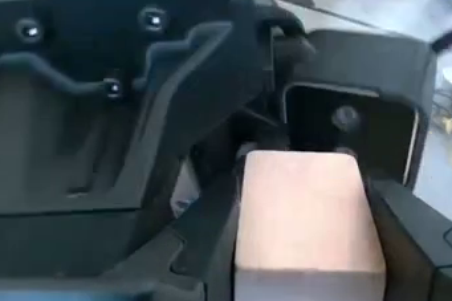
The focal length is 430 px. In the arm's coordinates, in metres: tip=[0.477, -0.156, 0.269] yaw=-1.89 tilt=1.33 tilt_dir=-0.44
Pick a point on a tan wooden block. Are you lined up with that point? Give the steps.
Tan wooden block: at (301, 215)
Going straight down, the gripper lands at: (289, 194)
Error right in the picture: about -0.003 m
Error up in the picture: about -0.015 m
Picture right, in the arm's axes = (cos(yaw), sin(yaw)) = (cos(-1.89), sin(-1.89)) = (-0.314, -0.949)
Picture up, in the arm's axes = (-sin(yaw), cos(yaw)) = (0.949, -0.314)
Move = error right * picture right + error up * picture up = -0.003 * (-0.314, -0.949) + (-0.015) * (0.949, -0.314) = (-0.013, 0.008) m
Goal = tip + move = (0.477, -0.156) + (-0.013, 0.008) = (0.464, -0.148) m
Distance to move = sqrt((-0.013)^2 + 0.008^2) = 0.015 m
Lined up (within 0.02 m)? 0.015 < 0.02, so yes
